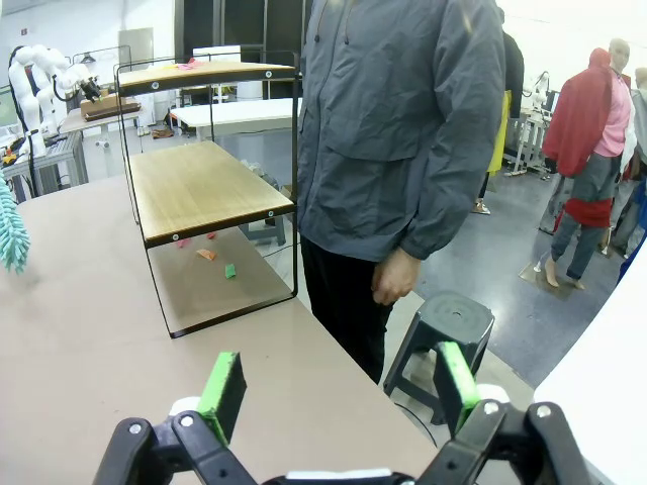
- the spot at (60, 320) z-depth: 48.2 cm
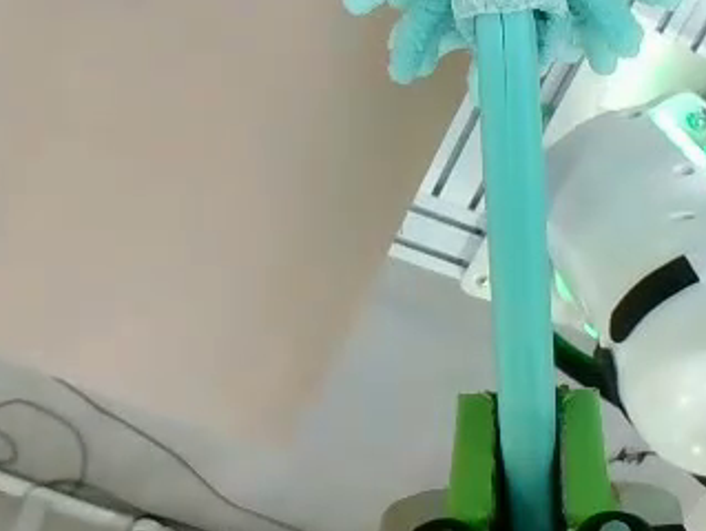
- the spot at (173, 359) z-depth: 48.3 cm
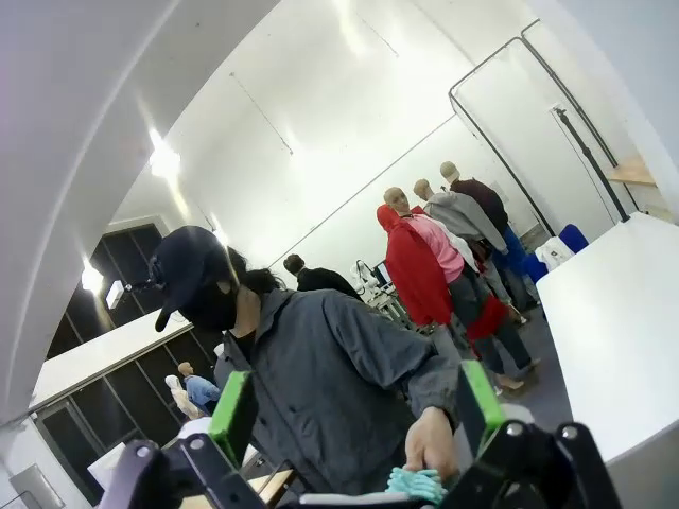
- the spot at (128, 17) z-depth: 105.5 cm
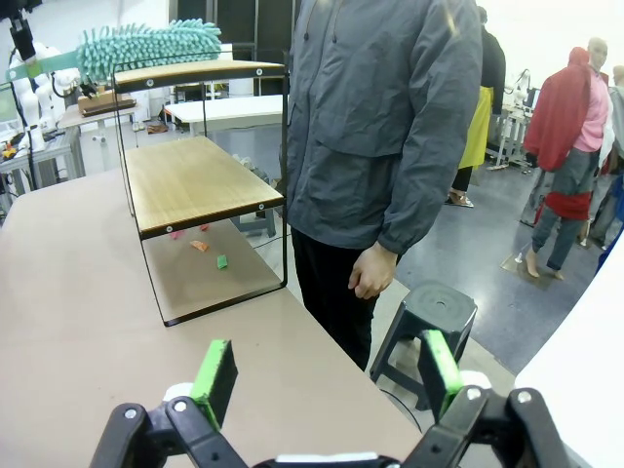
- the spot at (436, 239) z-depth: 247.0 cm
